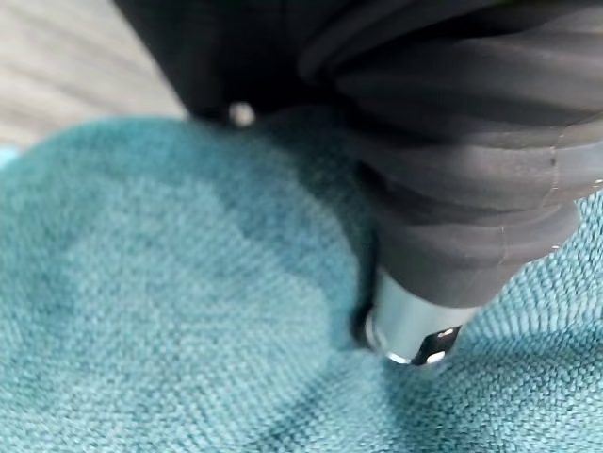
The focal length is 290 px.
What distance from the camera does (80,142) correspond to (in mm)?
75

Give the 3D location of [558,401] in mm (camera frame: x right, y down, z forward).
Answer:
(71, 45, 84)

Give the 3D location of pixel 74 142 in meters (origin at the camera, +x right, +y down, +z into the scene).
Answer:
(-0.059, -0.025, 0.075)

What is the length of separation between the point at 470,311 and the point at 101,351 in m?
0.088

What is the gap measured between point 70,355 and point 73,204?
3.6 cm

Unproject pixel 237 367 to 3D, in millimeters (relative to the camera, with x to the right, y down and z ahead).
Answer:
(-19, 33, 79)

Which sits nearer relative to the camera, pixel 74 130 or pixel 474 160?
pixel 474 160

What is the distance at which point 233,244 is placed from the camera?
0.082 meters

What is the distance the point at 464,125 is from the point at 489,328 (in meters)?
0.068

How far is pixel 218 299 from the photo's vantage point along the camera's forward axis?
0.260 feet

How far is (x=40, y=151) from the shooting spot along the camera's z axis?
7.3cm

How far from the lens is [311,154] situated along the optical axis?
81 mm

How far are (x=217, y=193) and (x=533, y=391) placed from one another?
107mm

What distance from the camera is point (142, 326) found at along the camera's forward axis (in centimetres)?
7.5

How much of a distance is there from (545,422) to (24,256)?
0.143m

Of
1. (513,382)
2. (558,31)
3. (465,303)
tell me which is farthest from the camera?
(513,382)

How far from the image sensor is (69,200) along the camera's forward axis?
0.073 metres

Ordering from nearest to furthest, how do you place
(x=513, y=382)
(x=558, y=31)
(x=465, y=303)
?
(x=558, y=31), (x=465, y=303), (x=513, y=382)

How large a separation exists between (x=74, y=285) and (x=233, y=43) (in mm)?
92

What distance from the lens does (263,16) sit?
0.310 ft

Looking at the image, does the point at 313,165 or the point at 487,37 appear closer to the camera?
the point at 487,37

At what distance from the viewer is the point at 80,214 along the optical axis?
0.240ft

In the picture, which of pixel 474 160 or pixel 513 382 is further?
pixel 513 382
